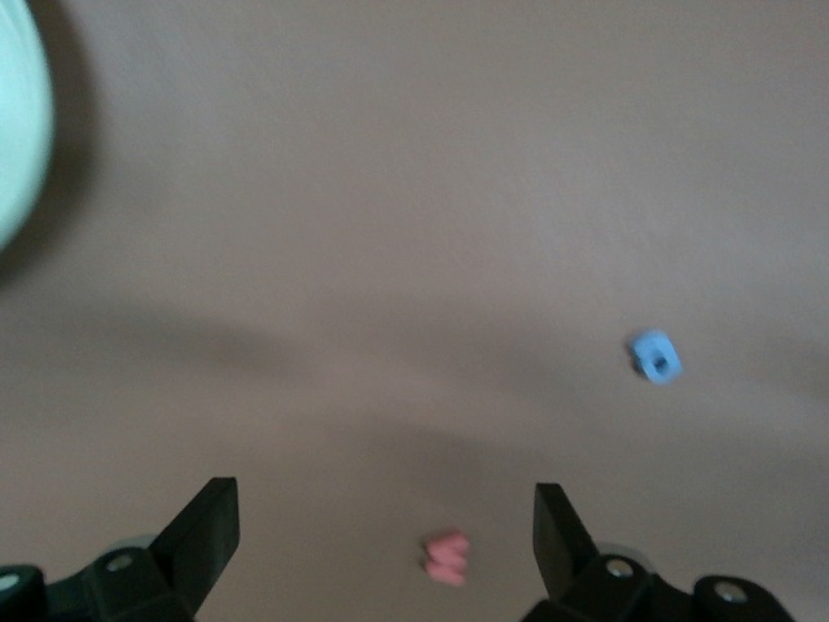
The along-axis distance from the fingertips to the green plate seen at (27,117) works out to 76mm.
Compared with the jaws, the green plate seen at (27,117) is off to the left.
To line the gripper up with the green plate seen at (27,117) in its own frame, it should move 168mm left and 147mm up.
